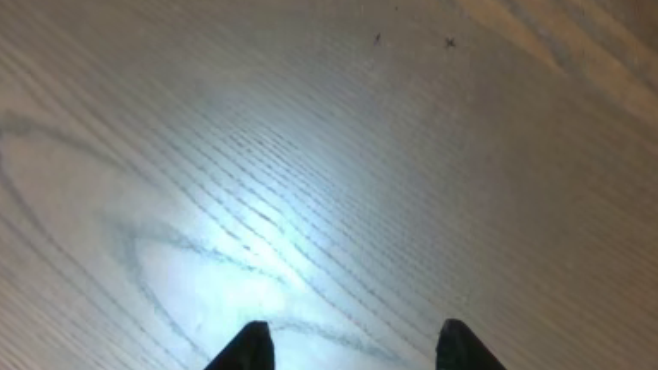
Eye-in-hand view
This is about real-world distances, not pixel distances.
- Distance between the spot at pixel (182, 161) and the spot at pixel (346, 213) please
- Approximately 10.2 cm.
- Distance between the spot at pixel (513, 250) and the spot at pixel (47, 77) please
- Approximately 29.2 cm.
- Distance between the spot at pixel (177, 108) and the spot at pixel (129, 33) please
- Approximately 5.2 cm.
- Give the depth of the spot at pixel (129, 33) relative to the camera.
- Approximately 32.4 cm.
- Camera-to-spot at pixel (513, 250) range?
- Approximately 29.5 cm.
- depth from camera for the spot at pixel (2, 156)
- Approximately 36.1 cm.
